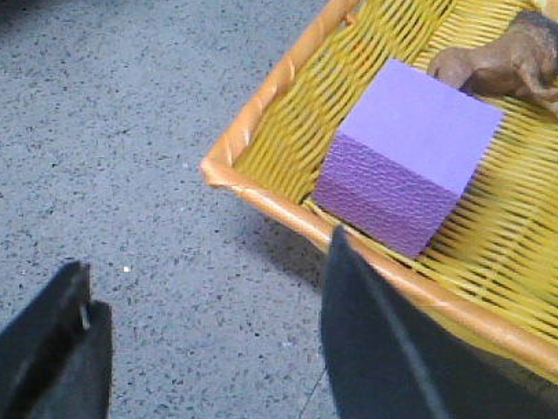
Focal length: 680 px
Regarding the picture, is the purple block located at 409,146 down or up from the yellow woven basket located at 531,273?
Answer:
up
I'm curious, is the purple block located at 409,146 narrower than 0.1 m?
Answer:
yes
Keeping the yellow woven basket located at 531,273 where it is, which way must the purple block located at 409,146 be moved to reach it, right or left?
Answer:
right
